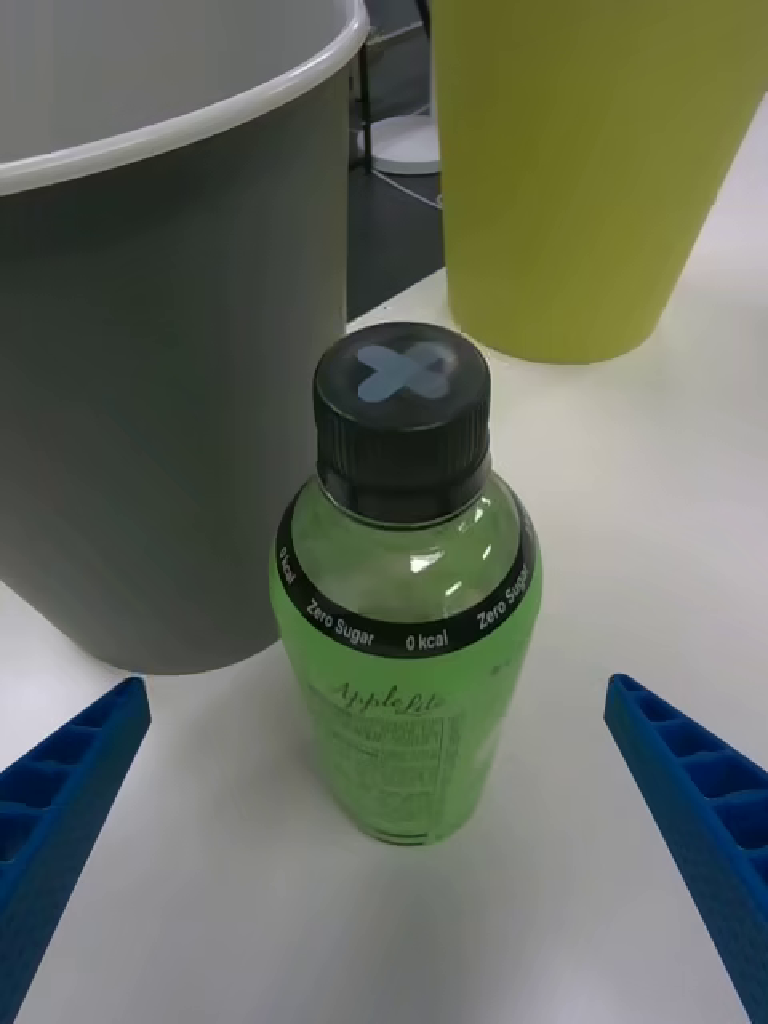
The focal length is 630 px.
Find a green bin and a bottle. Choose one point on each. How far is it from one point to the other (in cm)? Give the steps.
Green bin: pixel (578, 159), depth ≈ 32.2 cm
Bottle: pixel (410, 642), depth ≈ 12.1 cm
Offset across the image ≈ 22.9 cm
Depth offset = 32.2 − 12.1 = 20.1 cm
Straight-line distance = √(offset across the image² + depth offset²) = √(22.9² + 20.1²) = 30.5 cm
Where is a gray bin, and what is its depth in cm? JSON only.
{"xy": [159, 402], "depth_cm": 16.8}
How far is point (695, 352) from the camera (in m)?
0.43
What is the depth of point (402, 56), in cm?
284.6
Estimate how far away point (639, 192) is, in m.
0.33
